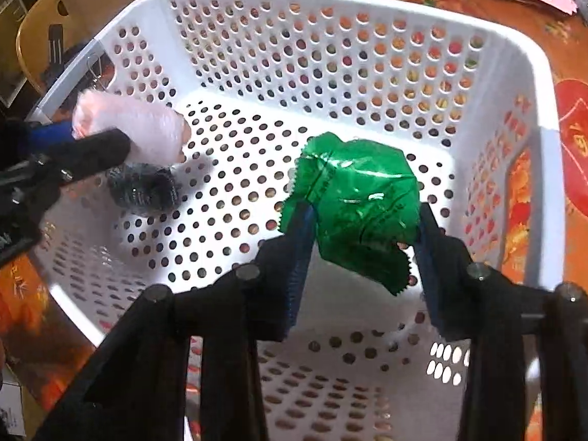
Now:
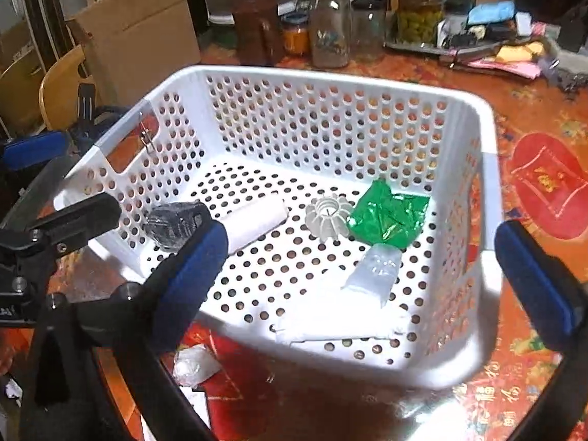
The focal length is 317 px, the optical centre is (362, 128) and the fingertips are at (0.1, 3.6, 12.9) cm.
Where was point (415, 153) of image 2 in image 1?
[434, 100]
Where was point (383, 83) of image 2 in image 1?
[396, 5]
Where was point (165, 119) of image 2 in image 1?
[122, 59]
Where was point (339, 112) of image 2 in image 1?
[334, 41]
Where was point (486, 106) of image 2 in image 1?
[542, 56]
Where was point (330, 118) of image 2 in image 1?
[323, 48]
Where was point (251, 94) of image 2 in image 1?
[223, 19]
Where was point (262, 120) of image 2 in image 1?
[239, 50]
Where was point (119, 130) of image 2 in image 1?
[66, 82]
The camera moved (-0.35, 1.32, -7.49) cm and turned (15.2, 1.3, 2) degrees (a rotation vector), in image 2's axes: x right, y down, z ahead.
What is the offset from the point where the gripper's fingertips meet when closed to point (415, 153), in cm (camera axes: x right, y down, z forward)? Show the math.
Same point in image 1: (434, 100)
Lens distortion: small
Without the rotation = (434, 100) rotated by (-15.2, -1.3, -2) degrees = (428, 182)
Shift in y = 182 - 153 = 29 px
Pixels from centre = 182 - 128 = 54 px
Depth = (focal length * move down - pixels from centre * move ahead) / shift = (317 * 1.32 - 54 * (-7.49)) / 29 = (418.44 - (-404.46)) / 29 = 822.9 / 29 = 28.4 cm
Right of the camera = (x - centre x) * depth / focal length = (415 - 362) * 28.4 / 317 = 4.7 cm
Down from the camera = (y - centre y) * depth / focal length = (153 - 128) * 28.4 / 317 = 2.2 cm
Offset = (right, down, depth) - fingertips = (4.7, 2.2, 28.4) - (0.1, 3.6, 12.9) = (4.6, -1.4, 15.5) cm
Between the fingers? no
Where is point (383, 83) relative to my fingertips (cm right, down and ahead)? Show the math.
Same point in image 1: (396, 5)
Lens distortion: too large to triangulate
Depth by eye ≈ 26.7 cm
Right of the camera = (x - centre x) * depth / focal length = (383 - 362) * 26.7 / 317 = 1.8 cm
Down from the camera = (y - centre y) * depth / focal length = (83 - 128) * 26.7 / 317 = -3.8 cm
Offset = (right, down, depth) - fingertips = (1.8, -3.8, 26.7) - (0.1, 3.6, 12.9) = (1.7, -7.4, 13.8) cm
Between the fingers? no
